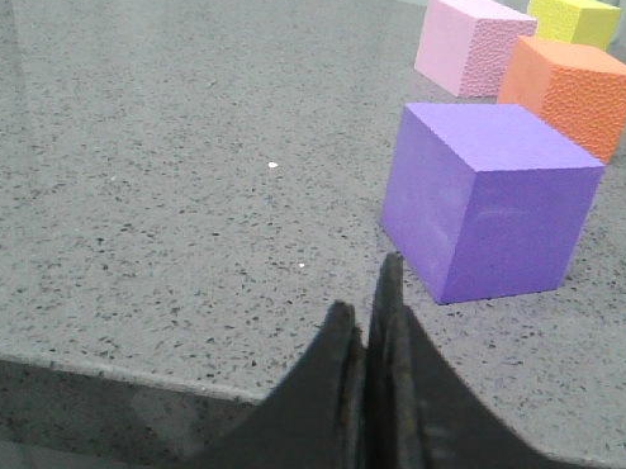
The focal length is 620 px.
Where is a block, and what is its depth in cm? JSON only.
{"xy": [491, 192], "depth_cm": 22.2}
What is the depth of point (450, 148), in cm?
22.8
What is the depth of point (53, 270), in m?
0.22
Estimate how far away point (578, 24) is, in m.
0.57
